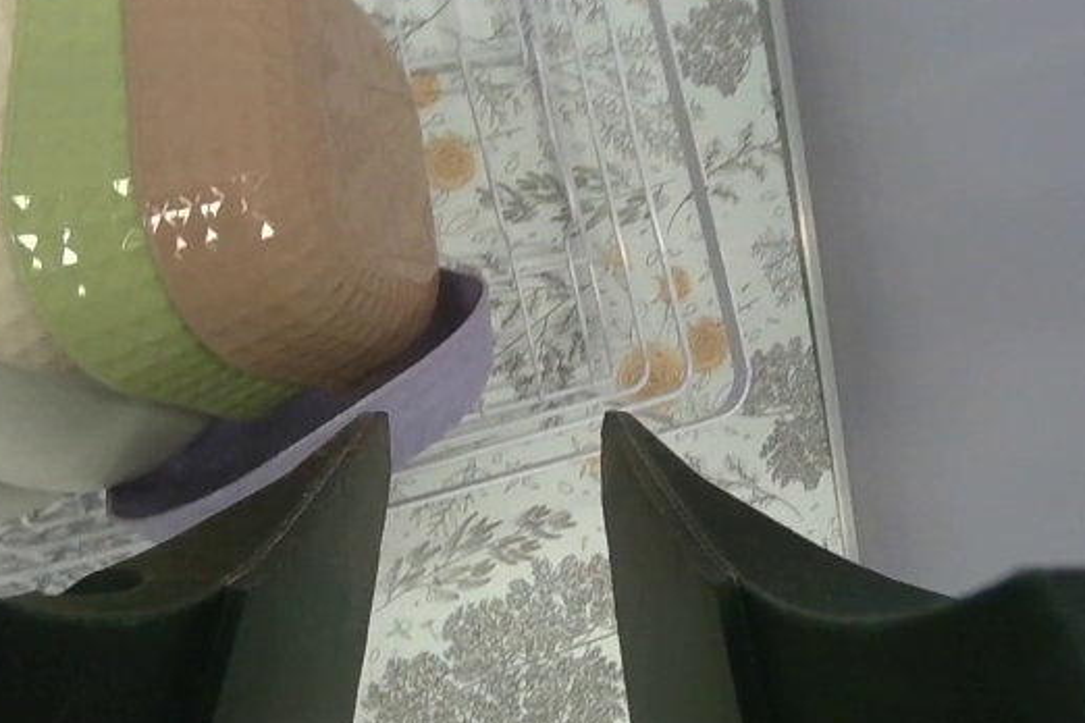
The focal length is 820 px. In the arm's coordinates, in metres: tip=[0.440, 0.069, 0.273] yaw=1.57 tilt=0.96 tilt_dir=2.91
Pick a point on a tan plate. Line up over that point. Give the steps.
Tan plate: at (277, 136)
Going straight down, the gripper lands at: (395, 408)
Offset right in the picture ≈ -0.036 m
Offset up in the picture ≈ 0.070 m
Picture right, in the arm's axes = (cos(yaw), sin(yaw)) = (cos(1.57), sin(1.57)) = (0.001, 1.000)
Picture up, in the arm's axes = (-sin(yaw), cos(yaw)) = (-1.000, 0.001)
Move = offset right · picture right + offset up · picture up = -0.036 · (0.001, 1.000) + 0.070 · (-1.000, 0.001) = (-0.070, -0.036) m
New position = tip + move = (0.440, 0.069) + (-0.070, -0.036) = (0.370, 0.033) m
Distance to move = √((-0.070)² + (-0.036)²) = 0.079 m
Lined up to begin with (within 0.02 m)? 0.079 ≥ 0.02, so no
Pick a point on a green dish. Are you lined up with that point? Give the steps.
Green dish: at (96, 287)
Going straight down, the gripper lands at: (395, 408)
Offset right in the picture ≈ -0.078 m
Offset up in the picture ≈ 0.031 m
Picture right, in the arm's axes = (cos(yaw), sin(yaw)) = (cos(1.57), sin(1.57)) = (0.001, 1.000)
Picture up, in the arm's axes = (-sin(yaw), cos(yaw)) = (-1.000, 0.001)
Move = offset right · picture right + offset up · picture up = -0.078 · (0.001, 1.000) + 0.031 · (-1.000, 0.001) = (-0.031, -0.078) m
New position = tip + move = (0.440, 0.069) + (-0.031, -0.078) = (0.409, -0.009) m
Distance to move = √((-0.031)² + (-0.078)²) = 0.084 m
Lined up (within 0.02 m)? 0.084 ≥ 0.02, so no
